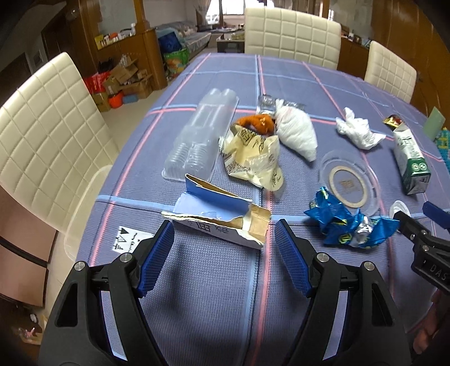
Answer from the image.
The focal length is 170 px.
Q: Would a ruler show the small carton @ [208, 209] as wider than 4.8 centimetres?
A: no
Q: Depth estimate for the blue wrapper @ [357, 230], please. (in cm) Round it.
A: Looks like 11 centimetres.
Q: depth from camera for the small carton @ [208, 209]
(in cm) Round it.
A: I'd estimate 15 centimetres.
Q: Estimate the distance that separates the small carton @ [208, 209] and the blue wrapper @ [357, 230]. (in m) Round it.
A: I'd say 0.13 metres.
